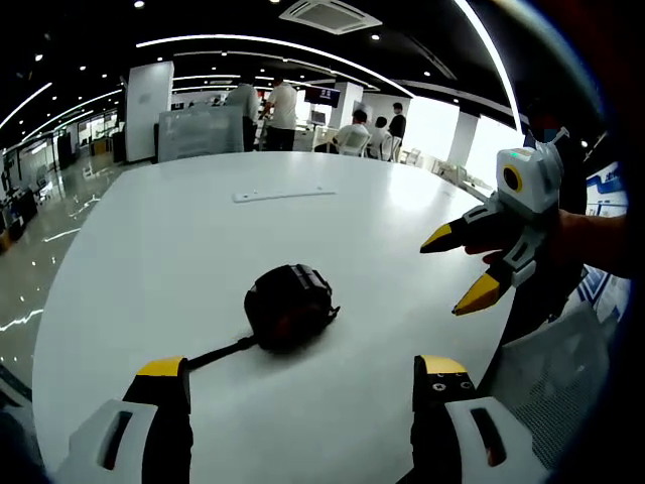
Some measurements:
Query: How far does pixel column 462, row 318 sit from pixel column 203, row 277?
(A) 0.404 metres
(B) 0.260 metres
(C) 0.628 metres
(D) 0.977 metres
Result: (A) 0.404 metres
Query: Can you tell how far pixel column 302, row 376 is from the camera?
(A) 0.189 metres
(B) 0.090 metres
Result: (A) 0.189 metres
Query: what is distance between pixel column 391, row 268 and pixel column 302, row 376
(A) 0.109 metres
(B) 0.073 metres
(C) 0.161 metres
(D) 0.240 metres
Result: (D) 0.240 metres
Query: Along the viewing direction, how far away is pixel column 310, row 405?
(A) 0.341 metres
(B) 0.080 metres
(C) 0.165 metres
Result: (C) 0.165 metres
